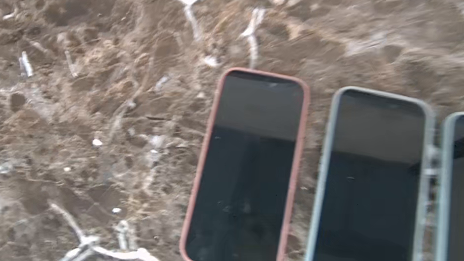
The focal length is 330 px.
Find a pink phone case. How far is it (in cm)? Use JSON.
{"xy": [299, 144], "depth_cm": 26.6}
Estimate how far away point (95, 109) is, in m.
0.286
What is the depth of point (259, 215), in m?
0.251
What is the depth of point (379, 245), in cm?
23.3
